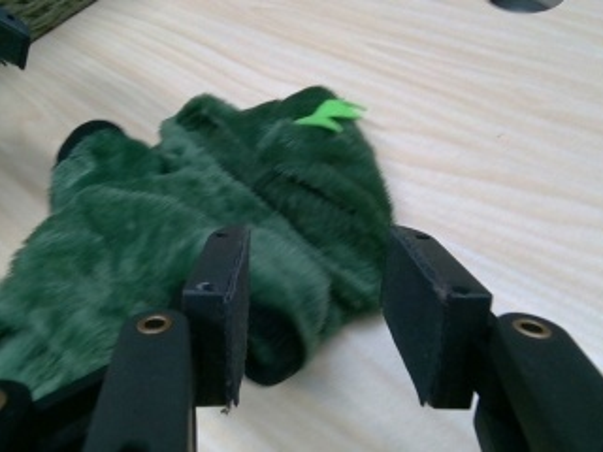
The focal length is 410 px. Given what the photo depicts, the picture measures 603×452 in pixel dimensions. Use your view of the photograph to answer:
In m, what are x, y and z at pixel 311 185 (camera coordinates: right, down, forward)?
(0.004, -0.017, 0.173)

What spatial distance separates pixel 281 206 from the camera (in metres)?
0.177

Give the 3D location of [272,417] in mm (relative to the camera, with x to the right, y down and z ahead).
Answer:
(-12, 75, 159)

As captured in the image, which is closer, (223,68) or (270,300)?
(270,300)

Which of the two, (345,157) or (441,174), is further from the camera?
(441,174)

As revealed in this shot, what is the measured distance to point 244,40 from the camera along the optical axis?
0.284 metres

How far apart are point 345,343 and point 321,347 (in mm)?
10

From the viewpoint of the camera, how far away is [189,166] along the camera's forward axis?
0.625ft

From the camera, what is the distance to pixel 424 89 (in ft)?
0.793

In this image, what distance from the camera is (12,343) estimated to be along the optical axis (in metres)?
0.153

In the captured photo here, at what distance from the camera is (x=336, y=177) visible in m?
0.172

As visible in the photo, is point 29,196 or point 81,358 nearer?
point 81,358

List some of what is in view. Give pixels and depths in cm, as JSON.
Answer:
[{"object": "sleeve", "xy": [291, 311], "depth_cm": 12.6}]

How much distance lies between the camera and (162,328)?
6.7 cm

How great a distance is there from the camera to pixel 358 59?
0.261 m

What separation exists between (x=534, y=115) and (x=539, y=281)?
9.7 cm

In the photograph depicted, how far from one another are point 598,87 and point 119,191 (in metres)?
0.251

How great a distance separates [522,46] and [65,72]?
0.308 m
